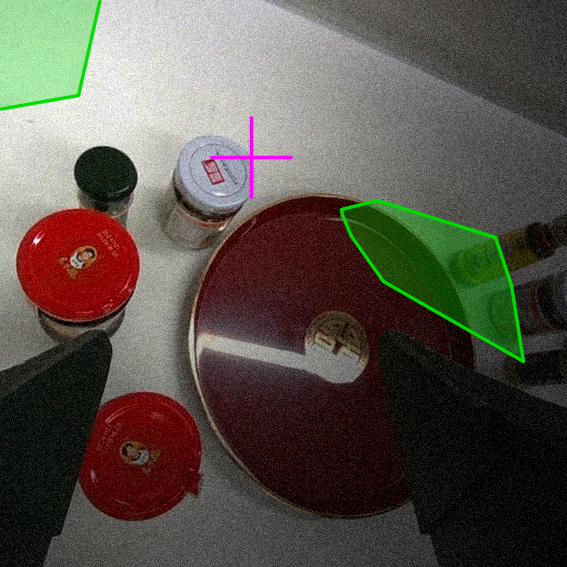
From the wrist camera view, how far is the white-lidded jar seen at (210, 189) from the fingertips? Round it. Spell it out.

twenty-two centimetres

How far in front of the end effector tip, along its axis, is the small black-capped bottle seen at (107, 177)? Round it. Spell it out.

seventeen centimetres

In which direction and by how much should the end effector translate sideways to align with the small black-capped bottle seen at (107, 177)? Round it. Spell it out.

left: ten centimetres

